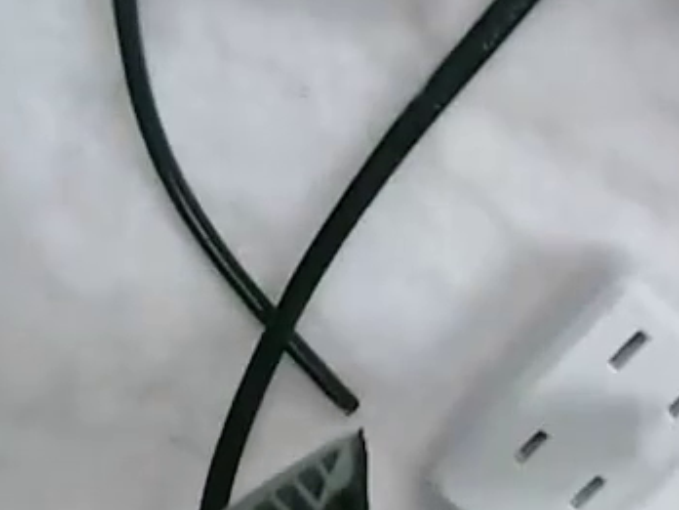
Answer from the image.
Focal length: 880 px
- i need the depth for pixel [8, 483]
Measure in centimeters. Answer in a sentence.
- Along the camera's viewing axis, pixel [8, 483] is 17.4 cm out.
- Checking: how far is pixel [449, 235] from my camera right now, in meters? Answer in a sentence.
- From the lens, pixel [449, 235] is about 0.148 m away.
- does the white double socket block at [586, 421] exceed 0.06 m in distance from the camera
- yes
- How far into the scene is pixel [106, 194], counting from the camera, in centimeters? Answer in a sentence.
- From where the picture was taken, pixel [106, 194] is about 15.5 cm away.
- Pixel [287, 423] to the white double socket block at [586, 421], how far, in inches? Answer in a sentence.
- A straight line from pixel [287, 423] to the white double socket block at [586, 421] would be 2.1 in long.
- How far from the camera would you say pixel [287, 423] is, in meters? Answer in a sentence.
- From the viewpoint of this photo, pixel [287, 423] is 0.162 m away.
